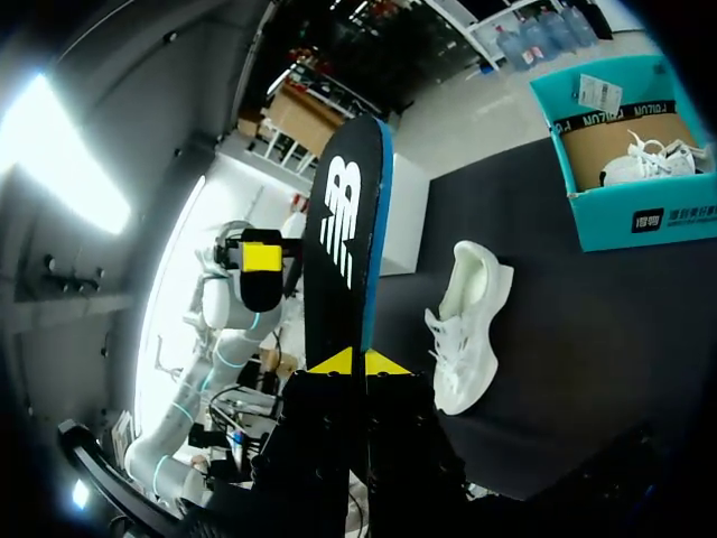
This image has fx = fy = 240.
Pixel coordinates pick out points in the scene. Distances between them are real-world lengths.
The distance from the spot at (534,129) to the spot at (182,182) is 5.52m.
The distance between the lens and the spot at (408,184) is 0.61m.
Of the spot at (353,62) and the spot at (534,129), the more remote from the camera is the spot at (353,62).
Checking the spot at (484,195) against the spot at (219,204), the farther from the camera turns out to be the spot at (219,204).
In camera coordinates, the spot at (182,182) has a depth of 3.65m.
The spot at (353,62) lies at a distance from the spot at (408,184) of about 4.97m.
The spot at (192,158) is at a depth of 3.73m.
